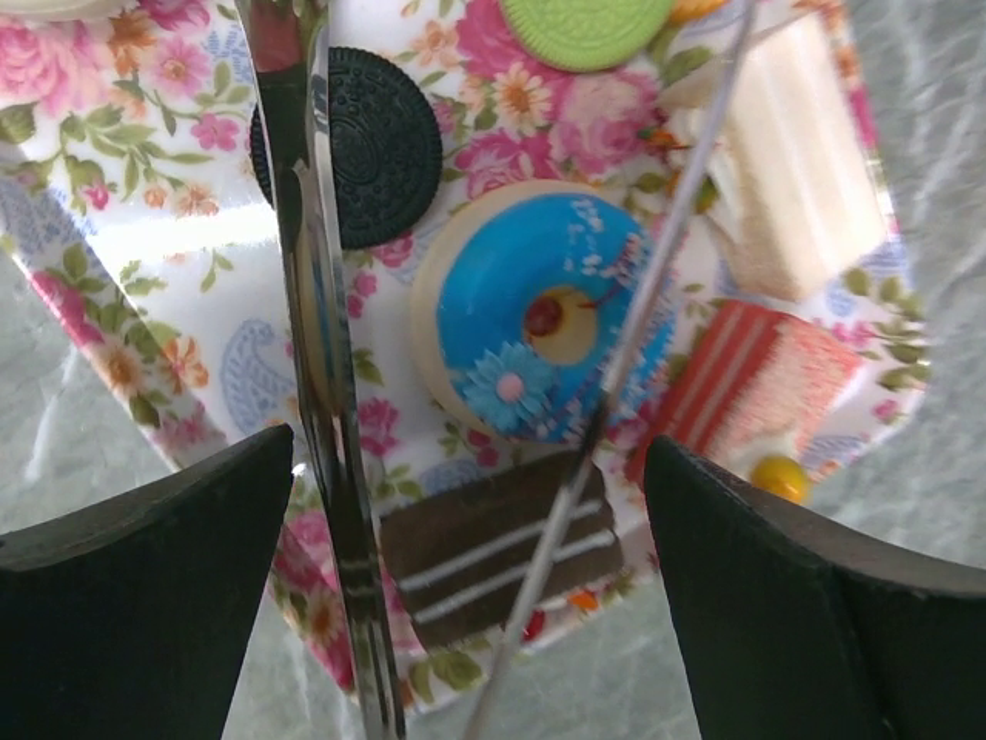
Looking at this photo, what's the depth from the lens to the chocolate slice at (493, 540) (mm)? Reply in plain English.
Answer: The estimated depth of the chocolate slice at (493, 540) from the camera is 162 millimetres.
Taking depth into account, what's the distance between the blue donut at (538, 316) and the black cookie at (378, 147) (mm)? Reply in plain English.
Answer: Straight-line distance, the blue donut to the black cookie: 56 millimetres.
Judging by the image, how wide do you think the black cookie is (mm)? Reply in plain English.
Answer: The real-world width of the black cookie is close to 26 millimetres.
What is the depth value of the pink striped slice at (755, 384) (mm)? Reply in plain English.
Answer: The distance between the camera and the pink striped slice at (755, 384) comes out to 160 millimetres.
